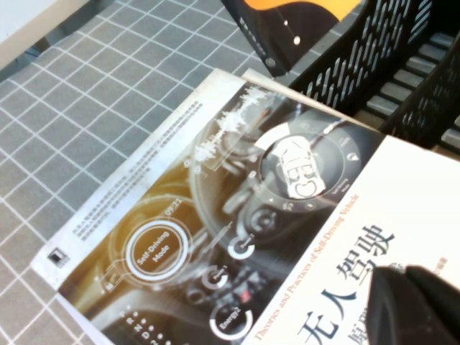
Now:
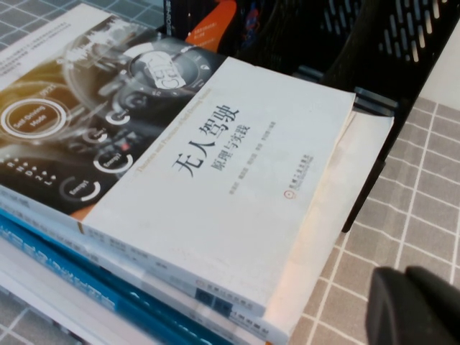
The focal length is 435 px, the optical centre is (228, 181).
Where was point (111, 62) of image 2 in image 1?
[239, 159]
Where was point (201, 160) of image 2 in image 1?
[336, 325]
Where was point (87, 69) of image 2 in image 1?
[214, 173]
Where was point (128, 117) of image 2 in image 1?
[252, 247]
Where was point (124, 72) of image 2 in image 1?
[253, 174]
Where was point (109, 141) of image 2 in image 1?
[229, 287]
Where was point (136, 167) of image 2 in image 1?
[256, 331]
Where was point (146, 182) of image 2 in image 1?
out of view
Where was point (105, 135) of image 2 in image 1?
[225, 277]
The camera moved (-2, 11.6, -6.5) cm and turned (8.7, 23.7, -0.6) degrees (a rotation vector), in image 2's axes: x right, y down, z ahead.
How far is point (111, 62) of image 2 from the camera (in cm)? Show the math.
Same point in image 1: (239, 159)
Lens distortion: small
With the camera's turn undone = (239, 159) rotated by (-8.7, -23.7, 0.6) degrees = (49, 226)
Shift in y = 226 − 62 = 164 px
Pixels from centre = 226 − 181 = 45 px
Depth = (focal length × move down − pixels from centre × move ahead) / shift = (435 × 11.6 − 45 × (-6.5)) / 164 = (5046 − (-292.5)) / 164 = 5338.5 / 164 = 32.6 cm
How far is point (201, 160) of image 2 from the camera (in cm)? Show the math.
Same point in image 1: (336, 325)
Lens distortion: small
With the camera's turn undone = (336, 325) rotated by (-8.7, -23.7, 0.6) degrees = (152, 401)
Shift in y = 401 − 160 = 241 px
Pixels from centre = 401 − 181 = 220 px
Depth = (focal length × move down − pixels from centre × move ahead) / shift = (435 × 11.6 − 220 × (-6.5)) / 241 = (5046 − (-1430)) / 241 = 6476 / 241 = 26.9 cm
